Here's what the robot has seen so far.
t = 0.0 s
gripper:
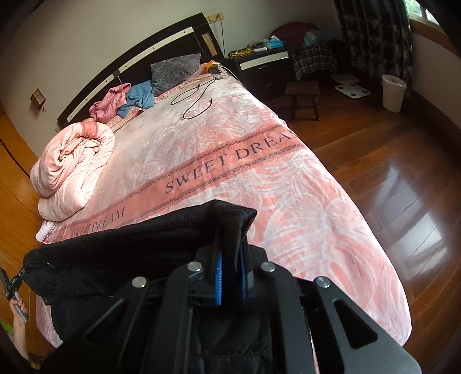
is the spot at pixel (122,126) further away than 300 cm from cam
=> No
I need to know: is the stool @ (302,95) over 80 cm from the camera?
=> Yes
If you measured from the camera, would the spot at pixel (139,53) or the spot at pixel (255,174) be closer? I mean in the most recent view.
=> The spot at pixel (255,174)
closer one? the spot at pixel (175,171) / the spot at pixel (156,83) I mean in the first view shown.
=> The spot at pixel (175,171)
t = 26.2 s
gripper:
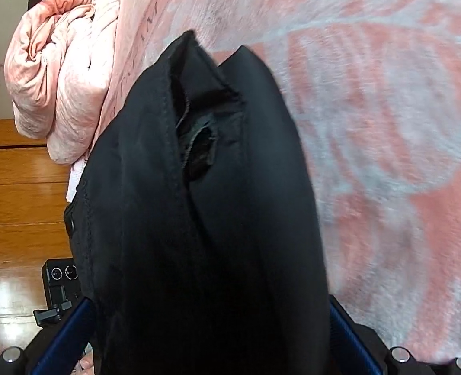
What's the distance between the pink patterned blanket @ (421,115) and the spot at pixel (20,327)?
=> Approx. 239.6 cm
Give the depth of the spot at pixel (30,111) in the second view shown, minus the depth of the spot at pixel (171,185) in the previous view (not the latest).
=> 15.7 cm
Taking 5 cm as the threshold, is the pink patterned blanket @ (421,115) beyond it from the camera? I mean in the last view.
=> Yes
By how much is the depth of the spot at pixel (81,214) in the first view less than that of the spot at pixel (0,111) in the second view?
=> 124.2 cm
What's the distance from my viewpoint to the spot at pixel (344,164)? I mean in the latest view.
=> Approx. 9.5 cm
